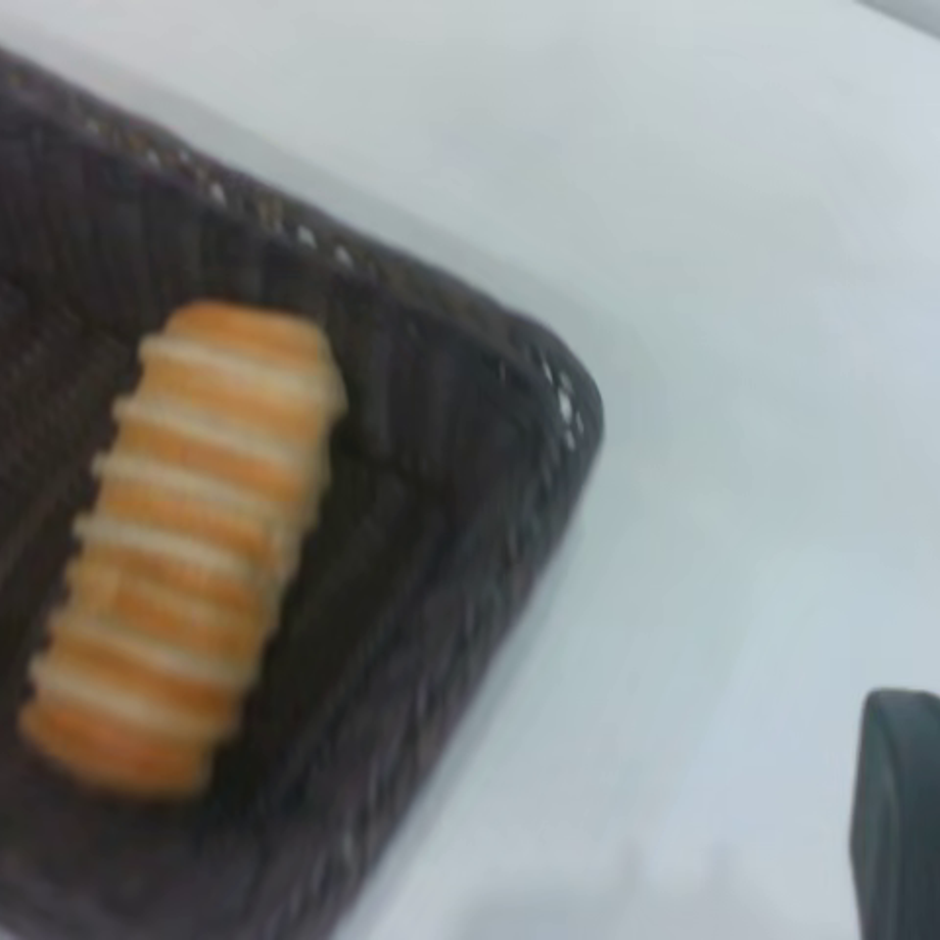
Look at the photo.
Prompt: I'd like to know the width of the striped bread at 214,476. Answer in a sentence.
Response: I'd say 2.3 in.

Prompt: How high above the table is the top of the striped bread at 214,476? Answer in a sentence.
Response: Its top is 3.3 in up.

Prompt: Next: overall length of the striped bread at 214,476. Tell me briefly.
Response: around 5.4 in

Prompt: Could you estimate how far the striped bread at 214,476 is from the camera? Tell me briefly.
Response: Approximately 13.1 in.

